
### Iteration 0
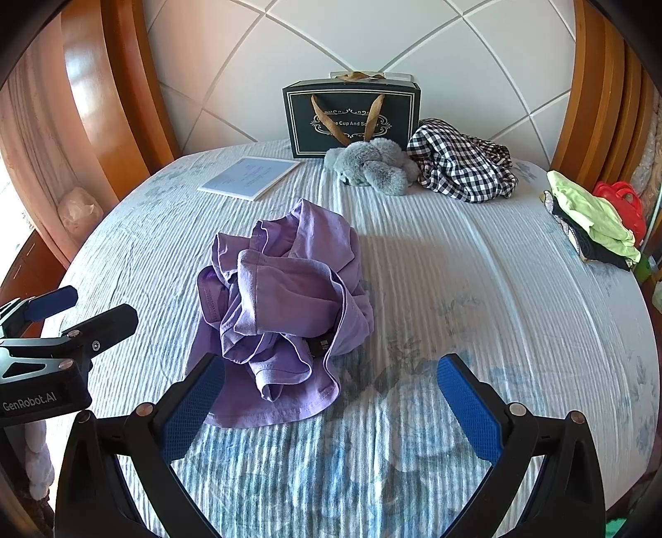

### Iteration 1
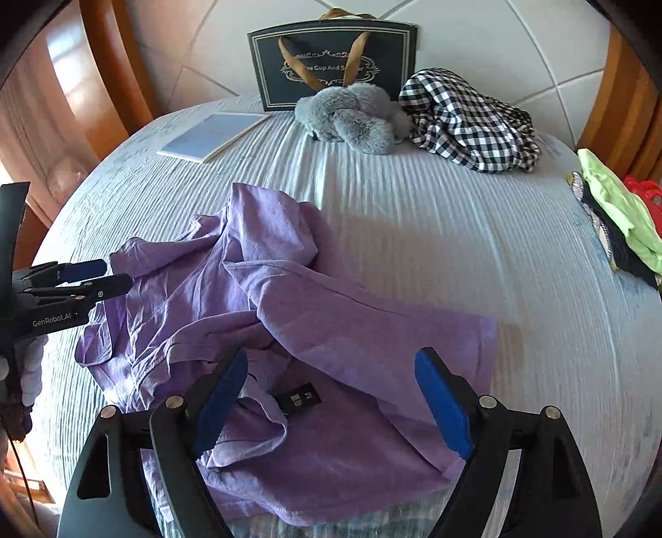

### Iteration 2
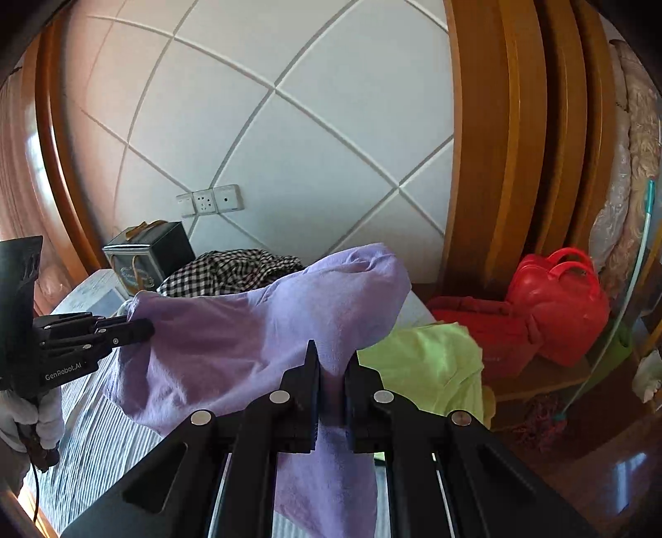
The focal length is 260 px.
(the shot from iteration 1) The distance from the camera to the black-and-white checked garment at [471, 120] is 10.7 inches.
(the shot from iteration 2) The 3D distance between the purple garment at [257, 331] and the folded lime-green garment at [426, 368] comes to 8.9 inches.
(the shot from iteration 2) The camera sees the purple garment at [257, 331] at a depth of 7.6 inches.
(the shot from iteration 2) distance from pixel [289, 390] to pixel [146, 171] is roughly 38.4 inches
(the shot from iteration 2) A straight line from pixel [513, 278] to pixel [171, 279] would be 32.2 inches long.
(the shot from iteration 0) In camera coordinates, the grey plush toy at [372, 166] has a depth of 16.3 inches.
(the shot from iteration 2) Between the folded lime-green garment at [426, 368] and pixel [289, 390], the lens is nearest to pixel [289, 390].
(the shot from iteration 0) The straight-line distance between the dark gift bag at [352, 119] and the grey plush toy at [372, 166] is 5.6 inches.
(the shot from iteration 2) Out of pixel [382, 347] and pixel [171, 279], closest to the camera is pixel [382, 347].
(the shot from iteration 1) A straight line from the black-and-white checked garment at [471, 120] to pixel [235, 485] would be 19.4 inches long.
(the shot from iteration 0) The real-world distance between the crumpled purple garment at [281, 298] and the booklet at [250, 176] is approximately 16.6 inches.
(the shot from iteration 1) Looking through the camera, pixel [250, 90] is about 25.1 inches away.
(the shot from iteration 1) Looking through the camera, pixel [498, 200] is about 10.4 inches away.
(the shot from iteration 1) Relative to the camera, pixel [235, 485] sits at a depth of 5.3 inches.
